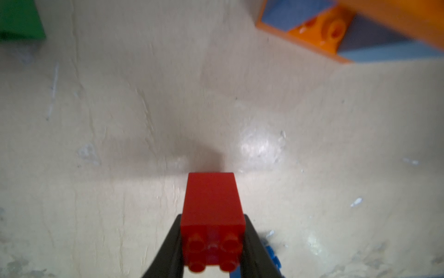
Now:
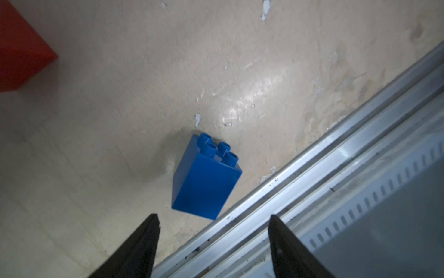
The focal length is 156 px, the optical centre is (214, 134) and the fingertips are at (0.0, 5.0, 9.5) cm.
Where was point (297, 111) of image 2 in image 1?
[333, 262]
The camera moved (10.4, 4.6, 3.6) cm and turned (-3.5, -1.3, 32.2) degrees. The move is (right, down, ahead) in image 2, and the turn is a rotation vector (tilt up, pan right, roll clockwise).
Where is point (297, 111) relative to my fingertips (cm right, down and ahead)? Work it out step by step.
In image 1: (333, 262)
Lens distortion: small
Corrected for the turn = (333, 262) rotated by (3.5, 1.3, -32.2) degrees = (382, 168)
Parallax in x = 382 - 297 = 85 px
Pixels from centre = 382 - 214 = 168 px
Depth = (focal length * move right - pixels from centre * move ahead) / parallax = (156 * 10.4 - 168 * 3.6) / 85 = (1622.4 - 604.8) / 85 = 1017.6 / 85 = 12.0 cm
Right of the camera = (x - centre x) * depth / focal length = (297 - 214) * 12.0 / 156 = 6.4 cm
Down from the camera = (y - centre y) * depth / focal length = (111 - 134) * 12.0 / 156 = -1.8 cm
From the fingertips = (right, down, depth) - fingertips = (6.4, -1.8, 12.0) - (0.0, 5.0, 9.5) = (6.4, -6.8, 2.5) cm
Would closing now pinch that exact spot? no
